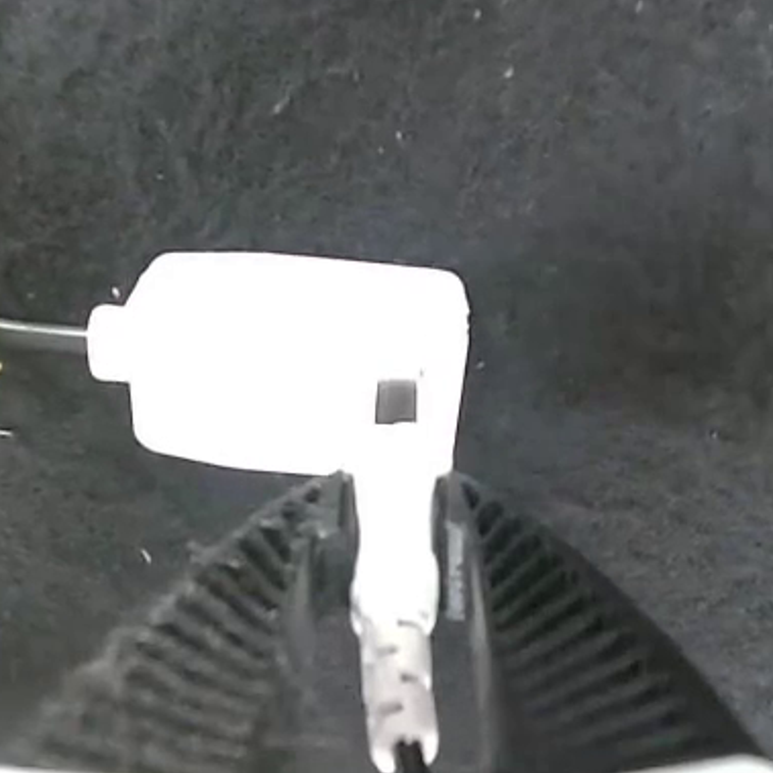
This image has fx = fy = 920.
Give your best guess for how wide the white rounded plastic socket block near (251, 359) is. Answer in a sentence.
A grasp on the white rounded plastic socket block near (251, 359) requires a jaw opening of about 0.034 m.
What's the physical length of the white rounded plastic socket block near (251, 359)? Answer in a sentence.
At its longest, the white rounded plastic socket block near (251, 359) measures roughly 0.058 m.
